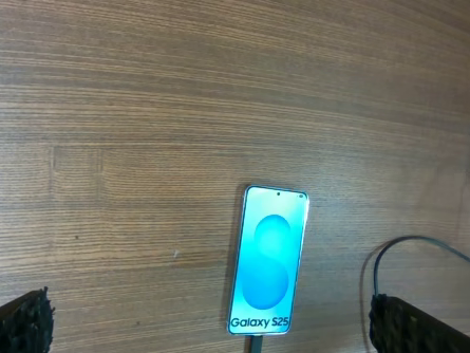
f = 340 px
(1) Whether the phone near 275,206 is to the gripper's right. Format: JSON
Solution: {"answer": true}
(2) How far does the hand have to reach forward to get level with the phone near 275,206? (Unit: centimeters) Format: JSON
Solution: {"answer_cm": 22.4}
